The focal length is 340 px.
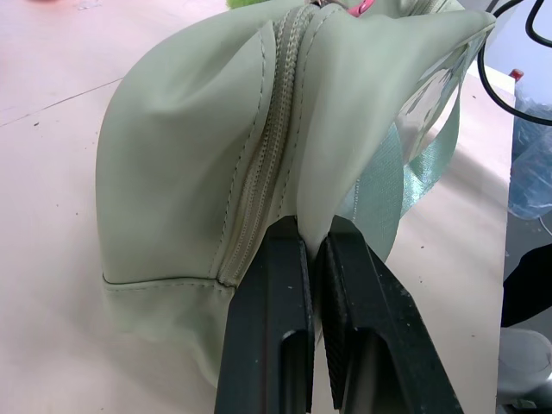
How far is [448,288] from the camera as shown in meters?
0.253

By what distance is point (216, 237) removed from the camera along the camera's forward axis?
4.32 inches

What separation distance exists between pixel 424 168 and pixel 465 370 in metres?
0.131

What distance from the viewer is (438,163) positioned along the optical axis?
0.232m

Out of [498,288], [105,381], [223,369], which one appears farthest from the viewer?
[498,288]

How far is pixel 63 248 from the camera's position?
0.643 feet

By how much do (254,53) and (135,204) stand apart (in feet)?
0.179

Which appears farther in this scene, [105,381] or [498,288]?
[498,288]

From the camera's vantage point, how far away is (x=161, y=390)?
16.0 centimetres

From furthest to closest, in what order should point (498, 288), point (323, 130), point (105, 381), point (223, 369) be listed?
point (498, 288)
point (105, 381)
point (323, 130)
point (223, 369)

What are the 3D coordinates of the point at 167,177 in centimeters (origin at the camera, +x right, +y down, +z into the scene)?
(-3.2, -0.8, 9.8)

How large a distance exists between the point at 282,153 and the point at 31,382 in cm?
15.8

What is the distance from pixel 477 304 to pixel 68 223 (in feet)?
0.935

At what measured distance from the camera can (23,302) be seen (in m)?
0.172

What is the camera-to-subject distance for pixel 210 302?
0.400 ft

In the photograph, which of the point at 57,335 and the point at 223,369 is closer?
the point at 223,369

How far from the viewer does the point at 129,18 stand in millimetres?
401

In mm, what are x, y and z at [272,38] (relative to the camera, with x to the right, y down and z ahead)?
(-2, -43, 88)

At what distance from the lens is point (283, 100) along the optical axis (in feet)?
0.297

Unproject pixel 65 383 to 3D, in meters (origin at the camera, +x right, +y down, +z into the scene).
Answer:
(-0.098, 0.082, 0.154)

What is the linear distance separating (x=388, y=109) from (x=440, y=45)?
43 millimetres

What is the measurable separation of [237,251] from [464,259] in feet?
0.780

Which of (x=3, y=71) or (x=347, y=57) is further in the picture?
(x=3, y=71)
